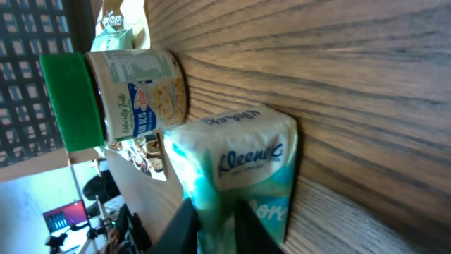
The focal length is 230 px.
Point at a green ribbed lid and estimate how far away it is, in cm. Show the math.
Location: (66, 76)
Opposite edges: (61, 54), (85, 148)
Span in pixels = √((85 − 61)² + (148 − 54)²) = 97 px
Physical span ≈ 5.9 cm
Depth = focal length × physical span ÷ span in pixels = 230 × 5.9 ÷ 97 = 14.0 cm
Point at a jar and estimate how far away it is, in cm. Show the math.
Location: (116, 88)
Opposite edges: (51, 104), (182, 76)
Span in pixels = √((182 − 51)² + (104 − 76)²) = 134 px
Physical span ≈ 8.1 cm
Depth = focal length × physical span ÷ span in pixels = 230 × 8.1 ÷ 134 = 13.9 cm
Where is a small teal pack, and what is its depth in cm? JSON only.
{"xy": [230, 150], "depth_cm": 7.7}
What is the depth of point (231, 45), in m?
0.12
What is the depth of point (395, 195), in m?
0.07
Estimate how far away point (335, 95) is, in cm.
8.0
